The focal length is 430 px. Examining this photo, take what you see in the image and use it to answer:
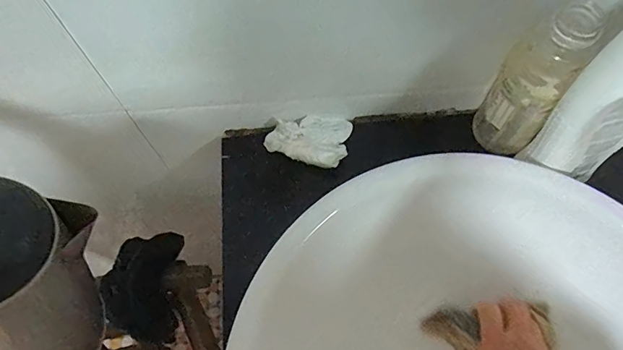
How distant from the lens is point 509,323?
1.436 feet

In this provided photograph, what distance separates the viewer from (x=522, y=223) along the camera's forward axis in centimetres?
46.7

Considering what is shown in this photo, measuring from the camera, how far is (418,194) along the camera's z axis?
0.46 metres

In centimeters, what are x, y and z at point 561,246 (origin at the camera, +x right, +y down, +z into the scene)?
(26.7, 7.7, 45.6)

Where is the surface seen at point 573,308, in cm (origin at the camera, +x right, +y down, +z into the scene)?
(28.4, 14.5, 46.5)

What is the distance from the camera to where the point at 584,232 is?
17.25 inches

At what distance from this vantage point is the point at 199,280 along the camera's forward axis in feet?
2.09

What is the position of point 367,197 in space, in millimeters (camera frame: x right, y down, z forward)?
(57, 23, 439)

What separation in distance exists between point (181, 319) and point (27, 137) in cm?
32.9

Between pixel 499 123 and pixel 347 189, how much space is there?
185mm

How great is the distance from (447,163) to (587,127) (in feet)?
0.41

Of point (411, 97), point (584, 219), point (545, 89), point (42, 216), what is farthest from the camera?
point (411, 97)

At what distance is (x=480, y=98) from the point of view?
51.0 centimetres

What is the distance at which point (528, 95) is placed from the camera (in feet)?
1.33

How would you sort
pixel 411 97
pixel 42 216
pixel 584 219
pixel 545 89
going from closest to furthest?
pixel 42 216 < pixel 545 89 < pixel 584 219 < pixel 411 97

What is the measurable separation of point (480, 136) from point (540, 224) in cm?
12.0

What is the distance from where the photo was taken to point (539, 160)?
442 mm

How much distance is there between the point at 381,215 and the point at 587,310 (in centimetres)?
24.1

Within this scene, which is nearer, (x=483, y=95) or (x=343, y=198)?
(x=343, y=198)

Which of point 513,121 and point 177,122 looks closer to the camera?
point 513,121

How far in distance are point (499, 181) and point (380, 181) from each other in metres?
0.13

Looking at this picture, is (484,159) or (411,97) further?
(411,97)

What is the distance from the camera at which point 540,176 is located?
433 mm
